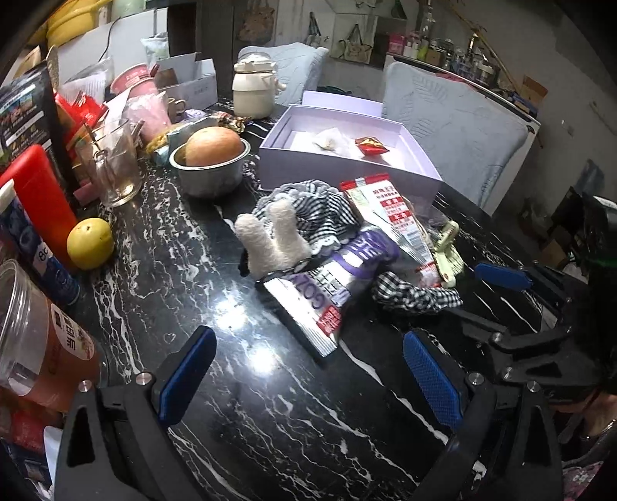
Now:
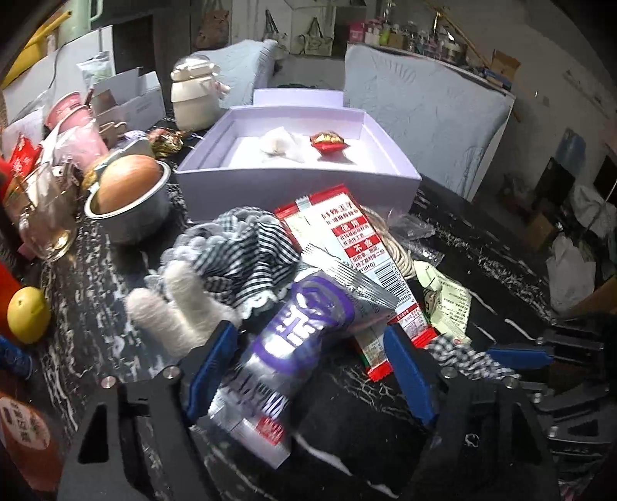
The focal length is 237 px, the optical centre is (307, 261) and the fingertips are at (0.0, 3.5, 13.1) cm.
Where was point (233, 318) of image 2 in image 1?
[308, 250]
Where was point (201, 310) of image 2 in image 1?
[293, 235]
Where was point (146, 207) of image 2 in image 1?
[231, 169]
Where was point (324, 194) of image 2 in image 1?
[374, 178]
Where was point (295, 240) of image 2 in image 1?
[354, 206]
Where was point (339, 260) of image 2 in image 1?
[385, 222]
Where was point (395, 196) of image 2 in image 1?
[421, 190]
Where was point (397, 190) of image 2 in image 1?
[423, 186]
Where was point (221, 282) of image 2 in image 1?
[304, 223]
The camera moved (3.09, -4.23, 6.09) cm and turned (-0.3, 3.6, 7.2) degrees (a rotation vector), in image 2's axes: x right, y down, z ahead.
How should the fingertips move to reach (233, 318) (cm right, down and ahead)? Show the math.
Match in image 1: (308, 250)
Lens distortion: small
With the camera's turn undone = (308, 250) rotated by (0.3, -3.6, -7.2) degrees = (292, 250)
Parallax in y = 250 - 318 = -68 px
Pixels from centre = 250 - 261 = -11 px
Depth = (focal length * move down - pixels from centre * move ahead) / parallax = (237 * (-4.23) - (-11) * 6.09) / (-68) = (-1002.51 - (-66.99)) / (-68) = -935.52 / (-68) = 13.8 cm
Right of the camera ~ -4.6 cm
Down from the camera ~ 3.5 cm
Offset = (right, down, depth) - fingertips = (-4.6, 3.5, 13.8) - (0.0, 3.5, 13.1) = (-4.6, 0.0, 0.7) cm
If I closed now, would that point be between the fingertips? maybe
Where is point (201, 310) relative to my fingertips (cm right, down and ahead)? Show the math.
Match in image 1: (293, 235)
Lens distortion: too large to triangulate
Depth by eye ~ 11.3 cm
Right of the camera ~ -5.5 cm
Down from the camera ~ 2.6 cm
Offset = (right, down, depth) - fingertips = (-5.5, 2.6, 11.3) - (0.0, 3.5, 13.1) = (-5.5, -0.9, -1.8) cm
If I closed now, would that point be between the fingertips? no
